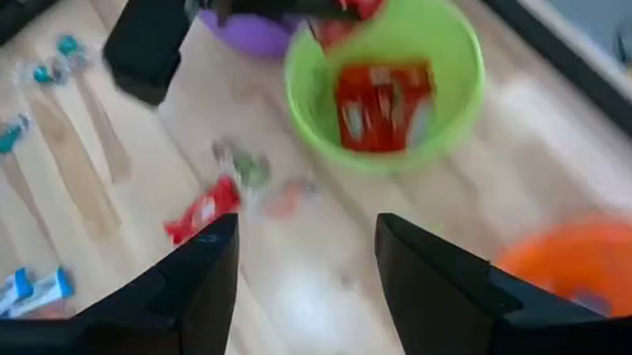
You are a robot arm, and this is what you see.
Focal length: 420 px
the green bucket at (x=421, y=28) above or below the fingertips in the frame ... above
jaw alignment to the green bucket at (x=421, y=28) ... 10.9cm right and 4.3cm up
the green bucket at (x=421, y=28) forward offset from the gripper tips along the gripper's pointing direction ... 27.1cm
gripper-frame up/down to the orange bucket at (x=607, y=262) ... 10.7cm down
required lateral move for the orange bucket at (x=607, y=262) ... right
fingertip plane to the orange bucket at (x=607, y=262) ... 14.8cm
